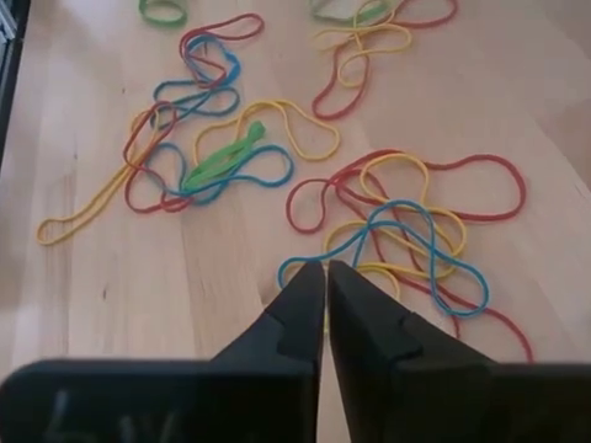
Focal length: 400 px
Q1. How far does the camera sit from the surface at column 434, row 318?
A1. 0.205 metres

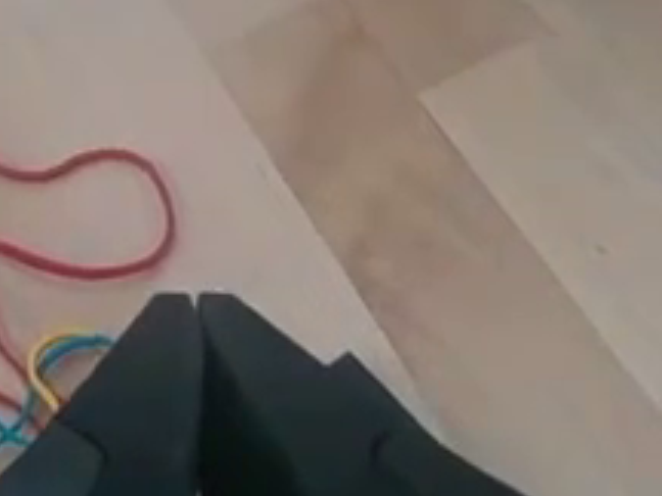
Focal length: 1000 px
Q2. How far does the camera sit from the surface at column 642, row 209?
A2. 0.297 metres

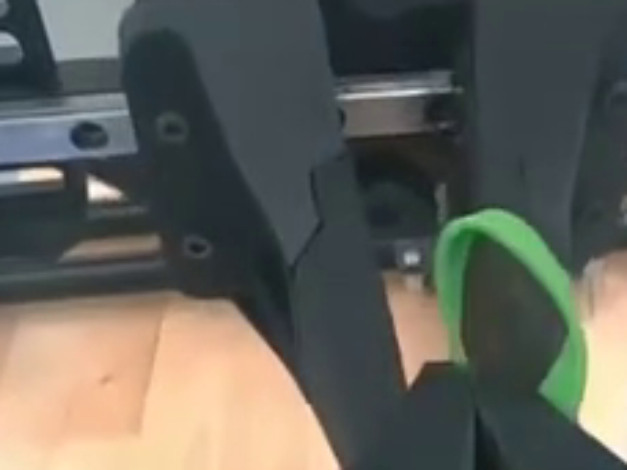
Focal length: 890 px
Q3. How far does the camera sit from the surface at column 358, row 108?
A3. 0.158 metres

